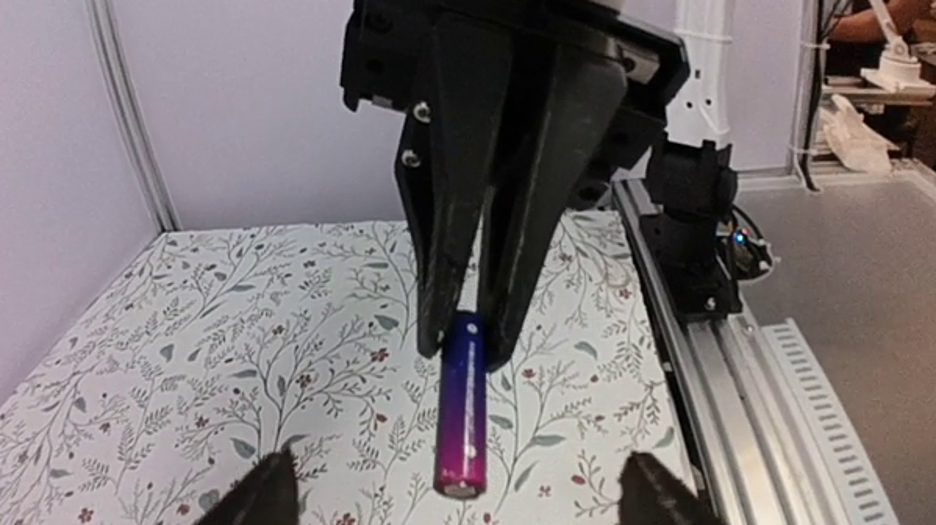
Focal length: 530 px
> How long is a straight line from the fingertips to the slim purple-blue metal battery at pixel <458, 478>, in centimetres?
0.6 cm
